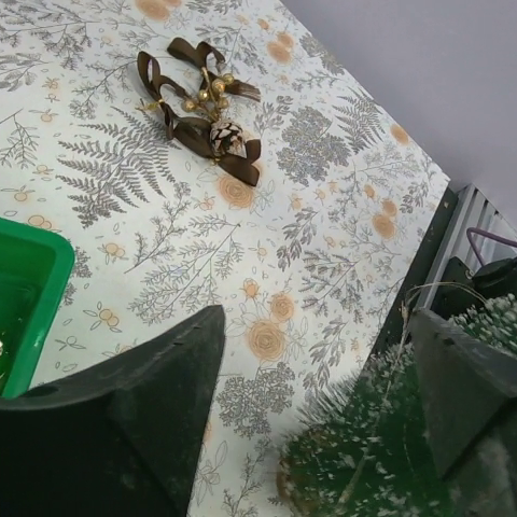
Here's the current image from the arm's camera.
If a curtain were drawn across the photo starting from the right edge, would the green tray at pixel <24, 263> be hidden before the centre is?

no

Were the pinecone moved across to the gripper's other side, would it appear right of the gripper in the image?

yes

